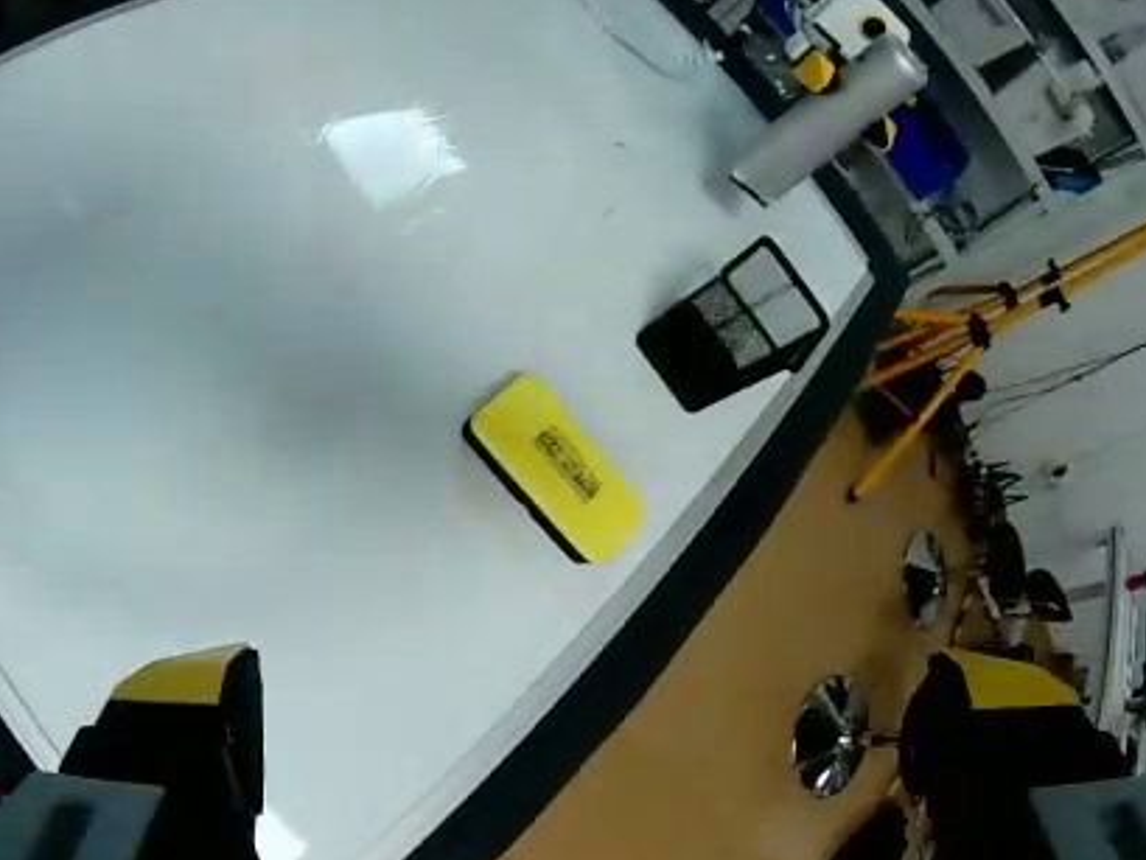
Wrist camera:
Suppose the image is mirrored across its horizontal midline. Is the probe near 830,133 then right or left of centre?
right
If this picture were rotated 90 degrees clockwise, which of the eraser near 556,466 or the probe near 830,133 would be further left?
the eraser
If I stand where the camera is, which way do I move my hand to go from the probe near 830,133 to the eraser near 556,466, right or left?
left
